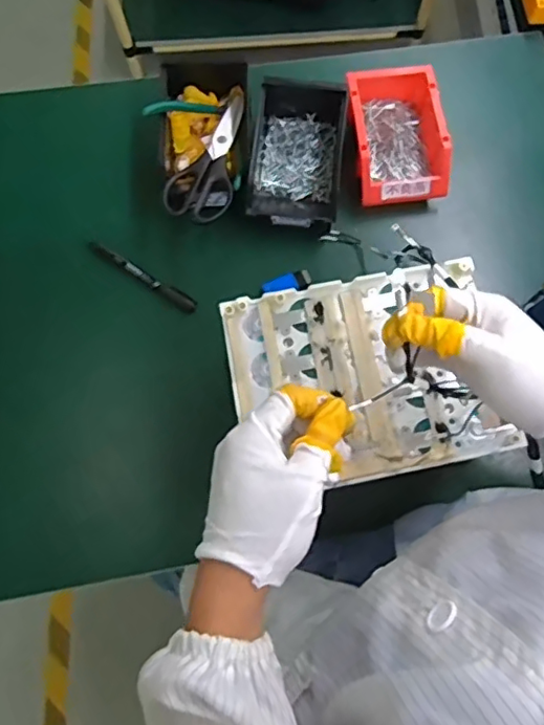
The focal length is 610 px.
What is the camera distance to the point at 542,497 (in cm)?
44.2

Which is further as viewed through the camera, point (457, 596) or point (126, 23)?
point (126, 23)

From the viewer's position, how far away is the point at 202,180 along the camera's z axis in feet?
2.28

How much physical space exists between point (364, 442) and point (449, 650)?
0.689 feet

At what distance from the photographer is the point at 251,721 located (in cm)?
33.9

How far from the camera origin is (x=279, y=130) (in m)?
0.76

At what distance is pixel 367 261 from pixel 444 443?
11.19 inches

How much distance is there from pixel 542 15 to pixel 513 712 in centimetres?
88.3

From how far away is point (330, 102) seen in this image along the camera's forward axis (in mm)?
756

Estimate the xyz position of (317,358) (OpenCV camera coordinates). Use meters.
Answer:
(0.041, -0.004, 0.545)

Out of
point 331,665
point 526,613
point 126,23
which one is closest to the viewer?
point 526,613

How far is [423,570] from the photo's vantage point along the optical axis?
0.40 metres

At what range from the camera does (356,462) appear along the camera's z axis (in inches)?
20.61

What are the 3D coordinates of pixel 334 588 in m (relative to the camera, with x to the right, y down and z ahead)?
(0.056, 0.195, 0.553)

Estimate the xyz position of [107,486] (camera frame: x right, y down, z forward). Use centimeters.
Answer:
(-19.3, 14.4, 75.8)

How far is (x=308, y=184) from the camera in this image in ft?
2.44

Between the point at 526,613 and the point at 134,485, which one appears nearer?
the point at 526,613

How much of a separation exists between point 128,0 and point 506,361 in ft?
5.41

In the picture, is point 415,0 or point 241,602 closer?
point 241,602

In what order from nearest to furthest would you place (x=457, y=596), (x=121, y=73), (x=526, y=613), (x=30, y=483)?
(x=526, y=613) < (x=457, y=596) < (x=30, y=483) < (x=121, y=73)

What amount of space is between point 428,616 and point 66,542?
1.582 ft

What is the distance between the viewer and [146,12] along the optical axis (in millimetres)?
1597

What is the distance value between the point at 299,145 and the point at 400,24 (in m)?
1.20
